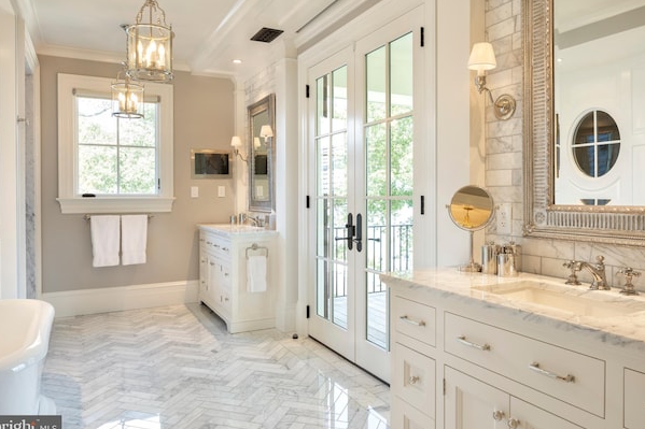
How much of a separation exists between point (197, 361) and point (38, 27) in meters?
3.16

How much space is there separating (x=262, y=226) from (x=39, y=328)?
102 inches

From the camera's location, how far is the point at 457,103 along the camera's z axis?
2.31 metres

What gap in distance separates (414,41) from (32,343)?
7.77 ft

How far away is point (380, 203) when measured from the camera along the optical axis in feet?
9.85

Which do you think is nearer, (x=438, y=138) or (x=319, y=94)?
(x=438, y=138)

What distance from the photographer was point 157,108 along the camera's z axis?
510 cm

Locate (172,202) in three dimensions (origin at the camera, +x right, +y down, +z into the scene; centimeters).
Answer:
(-162, -13, 512)

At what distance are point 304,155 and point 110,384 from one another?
2.19 m

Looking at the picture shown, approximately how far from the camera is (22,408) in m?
1.98

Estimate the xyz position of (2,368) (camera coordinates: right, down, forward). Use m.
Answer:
(-1.18, 0.57, 1.77)

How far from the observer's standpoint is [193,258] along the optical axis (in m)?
5.29

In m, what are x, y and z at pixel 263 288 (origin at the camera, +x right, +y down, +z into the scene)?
(-0.51, 0.65, 4.11)

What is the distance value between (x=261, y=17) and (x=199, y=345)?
2.61 metres

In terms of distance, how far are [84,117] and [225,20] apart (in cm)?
197

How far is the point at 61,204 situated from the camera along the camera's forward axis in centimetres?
466

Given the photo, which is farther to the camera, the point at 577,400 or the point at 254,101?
the point at 254,101

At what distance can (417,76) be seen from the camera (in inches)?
103

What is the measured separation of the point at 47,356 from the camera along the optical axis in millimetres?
3576

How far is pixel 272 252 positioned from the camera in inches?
166

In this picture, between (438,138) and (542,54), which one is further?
(438,138)

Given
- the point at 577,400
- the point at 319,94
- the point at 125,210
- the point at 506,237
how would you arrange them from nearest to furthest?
the point at 577,400
the point at 506,237
the point at 319,94
the point at 125,210

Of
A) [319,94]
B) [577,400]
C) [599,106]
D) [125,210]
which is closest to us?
[577,400]
